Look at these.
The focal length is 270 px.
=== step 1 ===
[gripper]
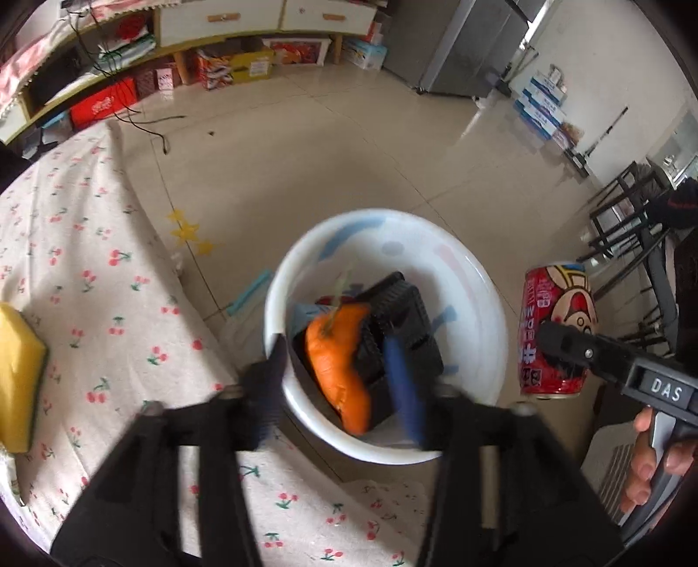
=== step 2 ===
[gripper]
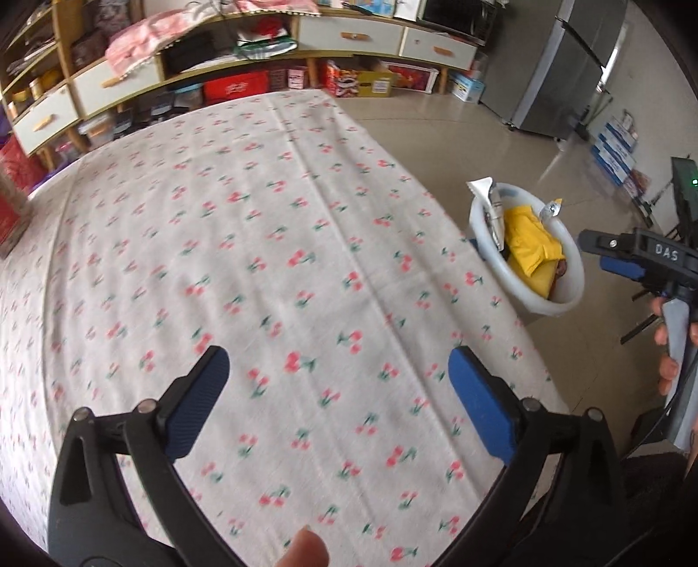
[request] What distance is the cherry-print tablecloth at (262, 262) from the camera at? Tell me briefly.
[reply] Estimated at 0.191 m.
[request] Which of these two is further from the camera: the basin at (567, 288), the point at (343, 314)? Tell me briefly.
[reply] The basin at (567, 288).
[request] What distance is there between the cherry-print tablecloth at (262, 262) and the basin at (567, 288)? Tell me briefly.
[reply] Straight line: 0.369 m.
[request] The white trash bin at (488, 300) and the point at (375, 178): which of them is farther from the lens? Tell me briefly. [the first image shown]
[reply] It's the point at (375, 178).
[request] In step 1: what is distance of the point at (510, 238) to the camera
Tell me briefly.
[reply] I'd say 0.769 m.
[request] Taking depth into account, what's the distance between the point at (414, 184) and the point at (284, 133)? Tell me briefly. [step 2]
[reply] The distance is about 0.154 m.
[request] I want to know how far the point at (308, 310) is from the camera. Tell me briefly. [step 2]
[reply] Approximately 0.178 m.
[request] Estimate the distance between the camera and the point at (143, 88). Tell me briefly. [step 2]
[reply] Approximately 0.634 m.
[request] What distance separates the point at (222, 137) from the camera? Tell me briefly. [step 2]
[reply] About 0.264 m.
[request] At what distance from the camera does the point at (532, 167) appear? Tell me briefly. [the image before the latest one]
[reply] The camera is 1.177 m from the point at (532, 167).
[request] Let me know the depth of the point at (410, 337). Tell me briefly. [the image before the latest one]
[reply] Looks like 0.216 m.
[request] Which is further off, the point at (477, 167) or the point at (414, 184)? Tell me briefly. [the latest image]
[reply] It's the point at (477, 167).
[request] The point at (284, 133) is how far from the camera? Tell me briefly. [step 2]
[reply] Approximately 0.270 m.
